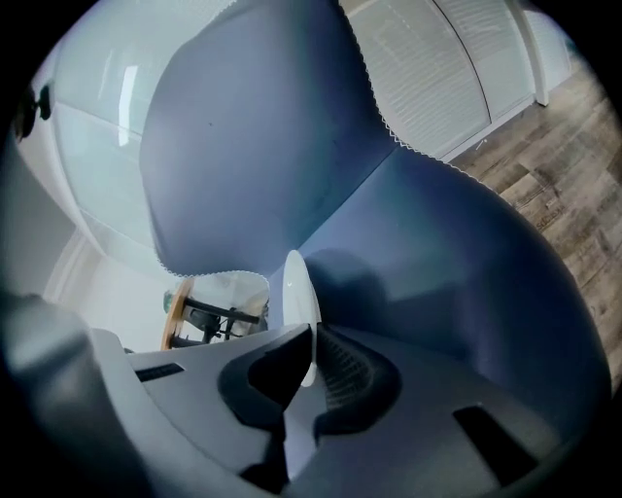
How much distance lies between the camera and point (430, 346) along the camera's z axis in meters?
0.091

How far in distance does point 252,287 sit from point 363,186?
1677 millimetres

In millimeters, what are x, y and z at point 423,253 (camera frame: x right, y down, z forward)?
(100, 1, 118)

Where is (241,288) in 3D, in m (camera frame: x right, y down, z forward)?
(-0.843, 0.422, 1.604)

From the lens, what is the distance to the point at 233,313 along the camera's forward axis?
130.2cm

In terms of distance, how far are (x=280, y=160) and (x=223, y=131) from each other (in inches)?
3.19

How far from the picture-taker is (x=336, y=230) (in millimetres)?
219

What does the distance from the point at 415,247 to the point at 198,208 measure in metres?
0.293

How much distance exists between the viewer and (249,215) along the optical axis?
223mm

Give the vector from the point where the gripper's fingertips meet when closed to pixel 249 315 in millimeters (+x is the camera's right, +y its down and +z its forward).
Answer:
(-663, 605, 1294)

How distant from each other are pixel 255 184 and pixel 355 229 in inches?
5.97

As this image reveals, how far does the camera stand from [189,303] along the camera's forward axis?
1.033m

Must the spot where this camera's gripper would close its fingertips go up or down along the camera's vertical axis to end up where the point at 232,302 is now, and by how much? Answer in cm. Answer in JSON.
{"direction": "down", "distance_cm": 67.3}

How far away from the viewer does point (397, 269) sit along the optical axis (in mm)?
134

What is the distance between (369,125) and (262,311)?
64.38 inches

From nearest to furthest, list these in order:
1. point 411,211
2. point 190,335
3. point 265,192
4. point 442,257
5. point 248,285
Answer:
point 442,257 → point 411,211 → point 265,192 → point 248,285 → point 190,335

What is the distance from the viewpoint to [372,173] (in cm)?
19.2

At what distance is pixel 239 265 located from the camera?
0.296 m

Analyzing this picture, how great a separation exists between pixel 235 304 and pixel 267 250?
2216mm

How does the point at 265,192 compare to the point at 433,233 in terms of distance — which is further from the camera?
the point at 265,192

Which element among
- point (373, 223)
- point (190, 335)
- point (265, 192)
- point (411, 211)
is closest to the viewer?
point (411, 211)

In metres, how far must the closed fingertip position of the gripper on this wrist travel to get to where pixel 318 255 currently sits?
0.135

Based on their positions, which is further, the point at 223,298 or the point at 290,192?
the point at 223,298

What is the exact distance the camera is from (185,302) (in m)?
1.015

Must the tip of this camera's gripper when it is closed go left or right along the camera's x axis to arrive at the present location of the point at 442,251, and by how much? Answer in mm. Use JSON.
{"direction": "right", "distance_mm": 117}

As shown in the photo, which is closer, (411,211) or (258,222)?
(411,211)

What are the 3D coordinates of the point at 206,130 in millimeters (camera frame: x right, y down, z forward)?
(-129, -146, 125)
